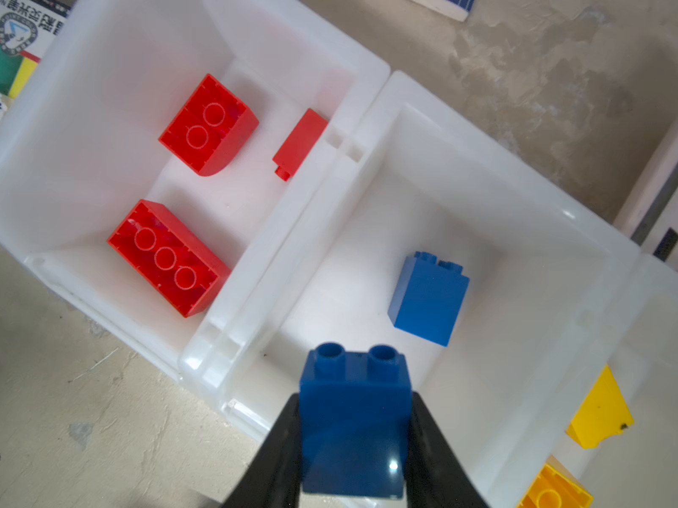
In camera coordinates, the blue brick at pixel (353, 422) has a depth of 8.0 cm.
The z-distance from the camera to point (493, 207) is 13.6 cm.
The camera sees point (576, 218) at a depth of 10.8 cm.
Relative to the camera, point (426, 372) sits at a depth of 18.7 cm.
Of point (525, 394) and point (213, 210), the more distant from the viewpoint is point (213, 210).
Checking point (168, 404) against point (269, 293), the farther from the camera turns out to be point (168, 404).
